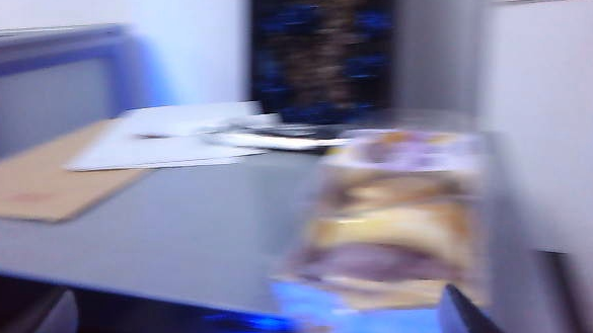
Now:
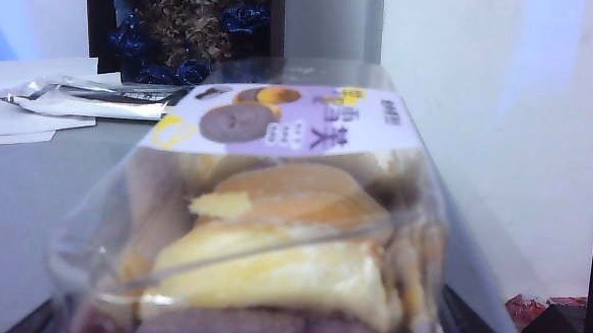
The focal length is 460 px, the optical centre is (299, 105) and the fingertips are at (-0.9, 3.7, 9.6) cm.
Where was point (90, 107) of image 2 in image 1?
[258, 140]
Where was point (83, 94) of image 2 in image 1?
[250, 131]
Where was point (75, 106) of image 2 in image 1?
[248, 140]
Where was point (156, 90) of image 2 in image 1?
[300, 127]
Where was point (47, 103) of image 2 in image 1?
[228, 138]
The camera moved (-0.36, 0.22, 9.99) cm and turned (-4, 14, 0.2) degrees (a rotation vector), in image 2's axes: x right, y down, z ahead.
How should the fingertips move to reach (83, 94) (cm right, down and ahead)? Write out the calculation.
Match in image 1: (250, 131)
Lens distortion: small
With the camera's turn undone = (250, 131) rotated by (4, -14, -0.2) degrees = (131, 100)
Parallax in x = 131 − 83 = 48 px
Pixels from centre = 131 − 299 = -168 px
Depth = (focal length × move right − pixels from centre × move ahead) ÷ parallax = (460 × (-0.36) − (-168) × 9.99) ÷ 48 = (-165.6 − (-1678.32)) ÷ 48 = 1512.72 ÷ 48 = 31.5 cm
Right of the camera = (x − centre x) × depth ÷ focal length = (83 − 299) × 31.5 ÷ 460 = -14.8 cm
Down from the camera = (y − centre y) × depth ÷ focal length = (94 − 105) × 31.5 ÷ 460 = -0.8 cm
From the fingertips = (right, down, depth) − fingertips = (-14.8, -0.8, 31.5) − (-0.9, 3.7, 9.6) = (-13.9, -4.5, 21.9) cm
Would the fingertips close on that exact spot? no
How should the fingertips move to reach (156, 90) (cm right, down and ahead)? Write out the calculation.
Match in image 1: (300, 127)
Lens distortion: small
With the camera's turn undone = (300, 127) rotated by (4, -14, -0.2) degrees = (185, 95)
Parallax in x = 185 − 156 = 29 px
Pixels from centre = 185 − 299 = -114 px
Depth = (focal length × move right − pixels from centre × move ahead) ÷ parallax = (460 × (-0.36) − (-114) × 9.99) ÷ 29 = (-165.6 − (-1138.86)) ÷ 29 = 973.26 ÷ 29 = 33.6 cm
Right of the camera = (x − centre x) × depth ÷ focal length = (156 − 299) × 33.6 ÷ 460 = -10.4 cm
Down from the camera = (y − centre y) × depth ÷ focal length = (90 − 105) × 33.6 ÷ 460 = -1.1 cm
From the fingertips = (right, down, depth) − fingertips = (-10.4, -1.1, 33.6) − (-0.9, 3.7, 9.6) = (-9.5, -4.8, 24.0) cm
Would the fingertips close on that exact spot? no
